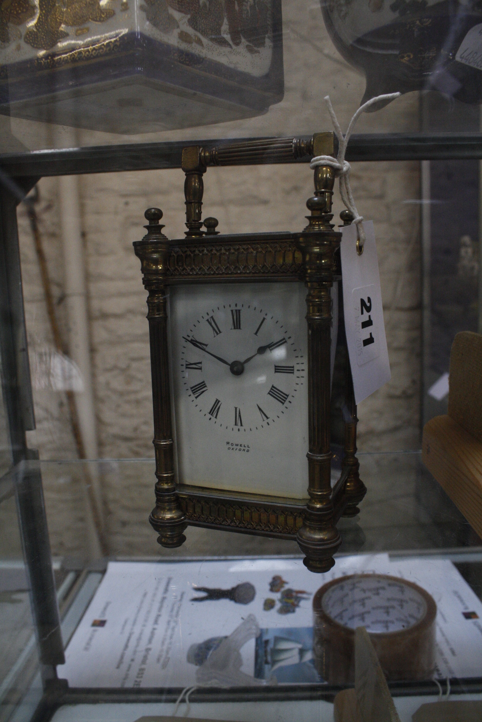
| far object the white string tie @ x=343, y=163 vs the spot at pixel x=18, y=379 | the spot at pixel x=18, y=379 |
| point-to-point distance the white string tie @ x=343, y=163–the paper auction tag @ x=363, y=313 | 2.4 in |
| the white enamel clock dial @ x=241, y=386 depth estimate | 13.4 in |
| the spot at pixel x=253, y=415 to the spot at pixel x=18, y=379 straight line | 6.8 in |
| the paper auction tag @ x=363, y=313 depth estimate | 13.8 in |
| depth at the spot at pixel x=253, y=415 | 13.4 in |
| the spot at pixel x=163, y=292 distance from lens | 13.6 in |
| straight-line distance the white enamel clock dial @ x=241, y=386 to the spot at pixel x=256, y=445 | 1.0 in |
